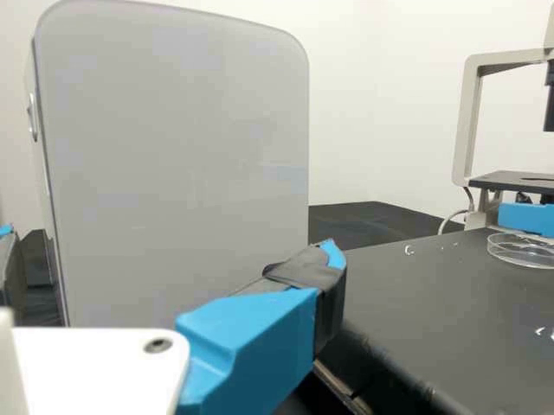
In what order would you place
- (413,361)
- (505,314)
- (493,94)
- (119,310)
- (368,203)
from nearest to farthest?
(413,361)
(505,314)
(119,310)
(493,94)
(368,203)

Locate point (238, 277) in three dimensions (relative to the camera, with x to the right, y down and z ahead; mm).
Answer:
(-39, 73, 412)

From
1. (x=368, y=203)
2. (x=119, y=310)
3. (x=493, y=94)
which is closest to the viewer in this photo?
(x=119, y=310)

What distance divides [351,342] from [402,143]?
0.95 metres

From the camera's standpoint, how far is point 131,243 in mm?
354

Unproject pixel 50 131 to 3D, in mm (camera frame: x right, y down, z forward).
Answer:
(-178, -61, 312)

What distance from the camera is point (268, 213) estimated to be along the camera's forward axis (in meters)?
0.41

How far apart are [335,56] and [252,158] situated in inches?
33.90

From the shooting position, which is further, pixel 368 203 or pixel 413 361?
pixel 368 203

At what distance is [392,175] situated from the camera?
1164 millimetres

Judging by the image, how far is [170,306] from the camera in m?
0.38

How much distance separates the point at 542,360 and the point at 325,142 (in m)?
0.99

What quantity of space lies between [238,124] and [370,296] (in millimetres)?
201

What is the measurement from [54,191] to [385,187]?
1.02m

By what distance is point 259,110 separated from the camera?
38.6cm

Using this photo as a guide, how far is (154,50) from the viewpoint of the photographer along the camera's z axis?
0.33 m

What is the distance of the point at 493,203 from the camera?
2.068ft

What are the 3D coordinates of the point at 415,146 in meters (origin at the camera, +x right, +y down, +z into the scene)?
(0.391, -0.173, 1.080)

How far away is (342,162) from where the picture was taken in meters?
1.22

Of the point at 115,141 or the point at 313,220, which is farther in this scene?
the point at 313,220

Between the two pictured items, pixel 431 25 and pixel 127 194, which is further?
pixel 431 25

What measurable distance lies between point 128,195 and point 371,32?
41.00 inches

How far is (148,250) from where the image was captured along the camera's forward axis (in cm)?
36.2
